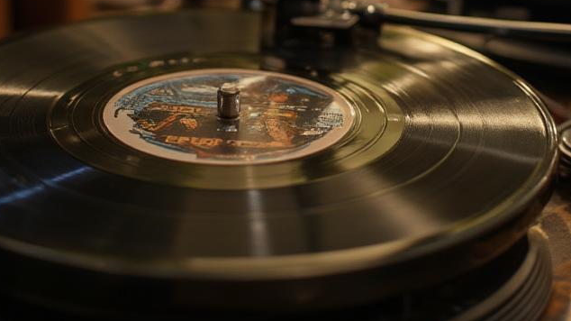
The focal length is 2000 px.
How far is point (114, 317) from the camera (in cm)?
74.7
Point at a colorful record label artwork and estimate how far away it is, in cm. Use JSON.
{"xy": [217, 137], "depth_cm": 85.2}
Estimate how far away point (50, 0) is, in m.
1.355
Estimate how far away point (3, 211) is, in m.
0.774
